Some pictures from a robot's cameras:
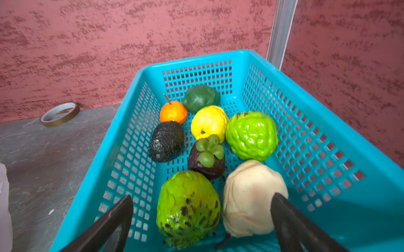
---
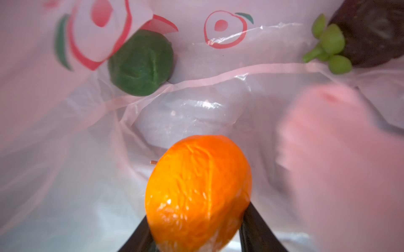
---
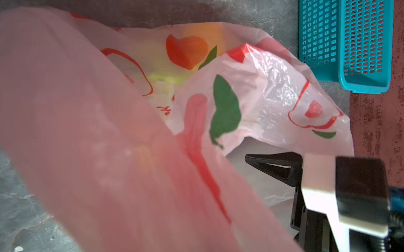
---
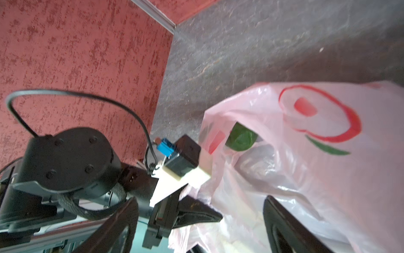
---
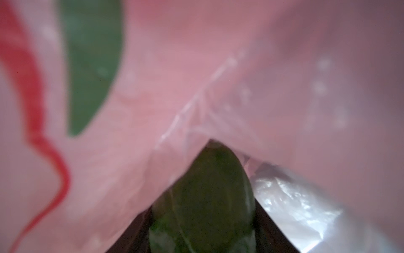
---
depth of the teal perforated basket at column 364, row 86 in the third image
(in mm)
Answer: ~344 mm
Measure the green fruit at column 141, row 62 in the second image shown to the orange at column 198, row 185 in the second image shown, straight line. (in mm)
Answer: ~140 mm
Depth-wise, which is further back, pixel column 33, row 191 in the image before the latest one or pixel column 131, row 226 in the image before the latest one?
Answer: pixel column 33, row 191 in the image before the latest one
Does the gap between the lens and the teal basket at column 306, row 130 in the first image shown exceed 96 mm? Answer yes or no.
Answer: yes
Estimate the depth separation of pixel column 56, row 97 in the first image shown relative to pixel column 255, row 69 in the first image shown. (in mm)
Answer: ~136 mm
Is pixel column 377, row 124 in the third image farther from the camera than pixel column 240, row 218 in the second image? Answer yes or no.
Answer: yes
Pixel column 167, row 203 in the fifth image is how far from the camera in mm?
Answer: ~65 mm
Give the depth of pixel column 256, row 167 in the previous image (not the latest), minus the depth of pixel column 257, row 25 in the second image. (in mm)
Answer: 181 mm
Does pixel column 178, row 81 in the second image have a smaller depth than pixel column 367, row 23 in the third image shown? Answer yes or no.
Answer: yes
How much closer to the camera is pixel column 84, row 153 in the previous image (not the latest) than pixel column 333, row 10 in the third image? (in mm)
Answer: 154 mm
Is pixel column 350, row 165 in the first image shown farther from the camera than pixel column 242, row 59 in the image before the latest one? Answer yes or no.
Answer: no
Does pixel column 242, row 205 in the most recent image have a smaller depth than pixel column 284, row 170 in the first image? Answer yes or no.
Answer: yes
